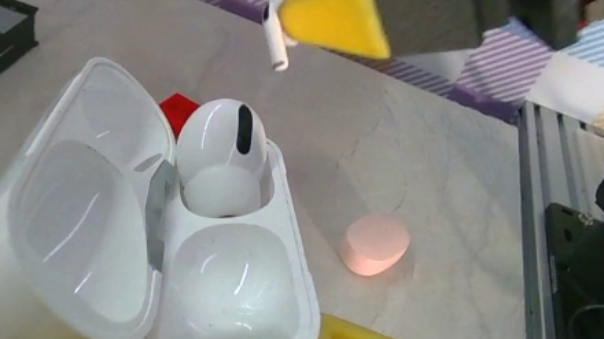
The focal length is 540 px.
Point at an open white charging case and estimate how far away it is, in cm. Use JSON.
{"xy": [229, 279], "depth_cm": 6.5}
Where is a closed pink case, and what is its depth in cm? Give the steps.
Pixel: (375, 243)
Opposite edges: (361, 217), (386, 269)
Apparent span = sqrt((386 - 361)**2 + (269 - 217)**2) = 58 px
Real span ~ 4.4 cm
Distance = focal length * real span / apparent span = 540 * 4.4 / 58 = 41.0 cm
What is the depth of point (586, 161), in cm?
62.4
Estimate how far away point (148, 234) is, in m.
0.070
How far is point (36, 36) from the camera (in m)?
0.576
